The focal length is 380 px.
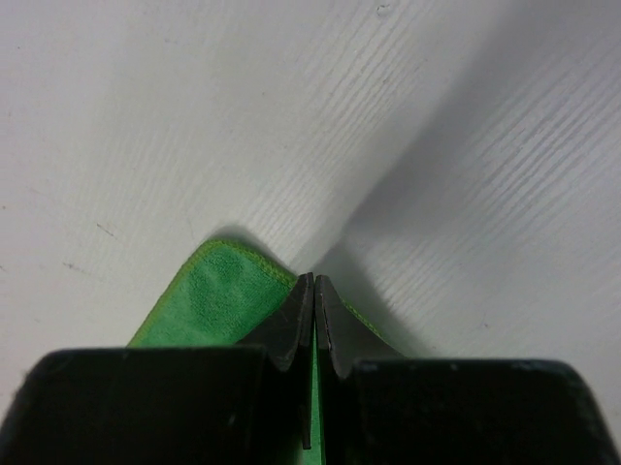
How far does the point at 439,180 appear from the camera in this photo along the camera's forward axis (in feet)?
0.472

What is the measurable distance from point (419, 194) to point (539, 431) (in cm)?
12.4

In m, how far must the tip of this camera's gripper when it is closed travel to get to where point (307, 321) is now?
0.051

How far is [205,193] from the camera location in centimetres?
17.3

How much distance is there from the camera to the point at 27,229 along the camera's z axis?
0.214m

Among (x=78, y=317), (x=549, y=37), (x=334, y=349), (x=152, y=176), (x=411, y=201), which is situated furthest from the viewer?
(x=78, y=317)

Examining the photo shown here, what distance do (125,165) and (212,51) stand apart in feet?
0.230

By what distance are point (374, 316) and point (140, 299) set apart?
0.432ft

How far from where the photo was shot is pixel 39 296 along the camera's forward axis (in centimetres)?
23.8

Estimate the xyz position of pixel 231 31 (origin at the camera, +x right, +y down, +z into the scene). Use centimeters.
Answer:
(-3.2, -7.7, 14.0)

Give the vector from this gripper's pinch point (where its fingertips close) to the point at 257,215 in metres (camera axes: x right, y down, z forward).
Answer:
(-0.026, -0.028, 0.021)

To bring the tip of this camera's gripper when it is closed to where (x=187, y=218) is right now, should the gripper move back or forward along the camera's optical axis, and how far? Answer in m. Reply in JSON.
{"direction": "forward", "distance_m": 0.032}

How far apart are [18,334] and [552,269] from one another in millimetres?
325

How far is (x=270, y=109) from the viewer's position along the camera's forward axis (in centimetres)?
14.9

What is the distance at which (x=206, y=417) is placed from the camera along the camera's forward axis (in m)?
0.031

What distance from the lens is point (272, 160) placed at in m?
0.158

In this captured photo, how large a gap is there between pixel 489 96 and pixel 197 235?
0.451 feet

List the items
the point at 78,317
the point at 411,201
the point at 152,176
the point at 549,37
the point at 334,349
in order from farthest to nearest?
1. the point at 78,317
2. the point at 152,176
3. the point at 411,201
4. the point at 549,37
5. the point at 334,349

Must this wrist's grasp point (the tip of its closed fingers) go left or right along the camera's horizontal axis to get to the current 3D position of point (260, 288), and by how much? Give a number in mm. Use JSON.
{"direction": "left", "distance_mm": 26}

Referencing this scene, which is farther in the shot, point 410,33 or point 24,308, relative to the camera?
point 24,308

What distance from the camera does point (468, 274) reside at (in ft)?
0.515

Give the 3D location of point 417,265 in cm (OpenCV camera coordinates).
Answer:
(4.2, 1.2, 16.1)

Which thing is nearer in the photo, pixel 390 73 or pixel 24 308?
pixel 390 73

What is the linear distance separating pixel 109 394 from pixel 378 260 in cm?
14.0

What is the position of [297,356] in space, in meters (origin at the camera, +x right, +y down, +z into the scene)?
(-0.004, 0.023, 0.074)

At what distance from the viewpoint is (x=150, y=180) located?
17.8 centimetres

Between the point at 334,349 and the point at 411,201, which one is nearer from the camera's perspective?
the point at 334,349
